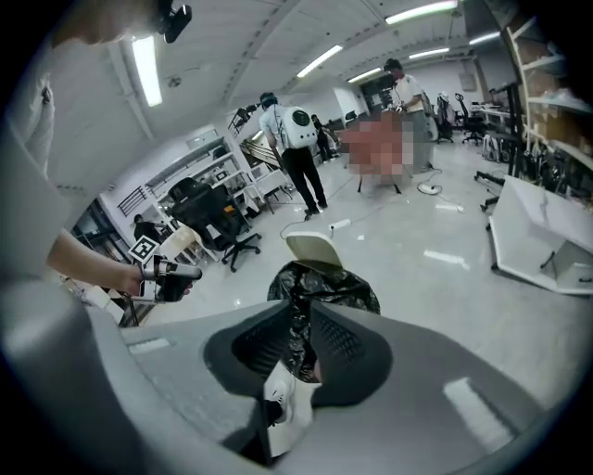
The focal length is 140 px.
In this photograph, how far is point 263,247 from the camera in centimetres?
177.8

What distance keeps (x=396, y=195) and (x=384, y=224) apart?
55.6 cm

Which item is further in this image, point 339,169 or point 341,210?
point 339,169

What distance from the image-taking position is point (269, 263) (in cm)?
145.4

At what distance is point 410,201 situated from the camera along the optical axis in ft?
3.939

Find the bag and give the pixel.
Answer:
(324, 284)

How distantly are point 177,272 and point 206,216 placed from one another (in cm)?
121.3

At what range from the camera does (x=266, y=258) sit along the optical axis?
60.88 inches

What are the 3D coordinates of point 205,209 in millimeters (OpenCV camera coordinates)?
(-928, -254, 1215)

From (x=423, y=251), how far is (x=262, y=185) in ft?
7.801

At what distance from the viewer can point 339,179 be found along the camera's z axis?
2571mm

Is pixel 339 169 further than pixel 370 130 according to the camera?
Yes

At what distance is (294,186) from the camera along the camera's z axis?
3541 mm

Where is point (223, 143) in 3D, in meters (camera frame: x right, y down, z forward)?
(-1.764, -2.133, 2.686)

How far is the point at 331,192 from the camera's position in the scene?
2.235m

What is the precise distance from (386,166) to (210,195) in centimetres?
185.9

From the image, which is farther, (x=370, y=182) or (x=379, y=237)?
(x=370, y=182)

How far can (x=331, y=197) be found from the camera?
6.835 feet
